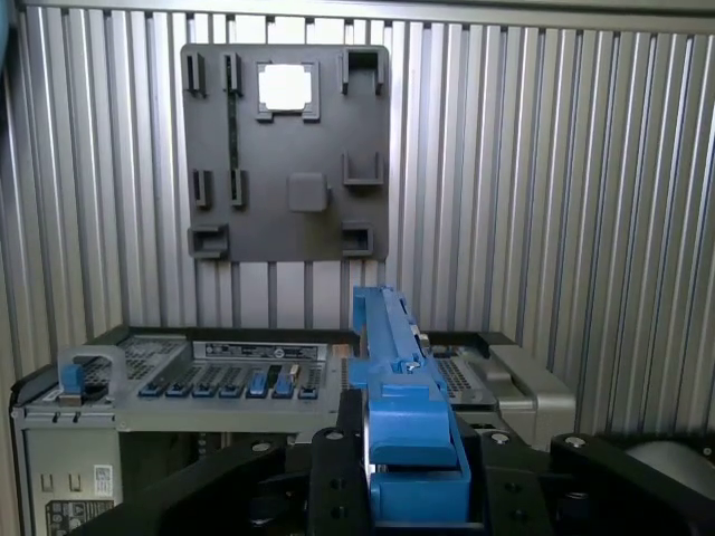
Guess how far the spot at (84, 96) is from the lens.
17.4 in

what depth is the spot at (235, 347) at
18.3 in

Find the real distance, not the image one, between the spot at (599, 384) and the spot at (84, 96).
25.4 in

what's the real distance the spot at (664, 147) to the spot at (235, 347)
20.2 in

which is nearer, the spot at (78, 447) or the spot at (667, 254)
the spot at (78, 447)

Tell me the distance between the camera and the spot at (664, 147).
18.9 in

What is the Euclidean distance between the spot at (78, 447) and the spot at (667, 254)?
23.7 in

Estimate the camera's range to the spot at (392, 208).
18.6 in

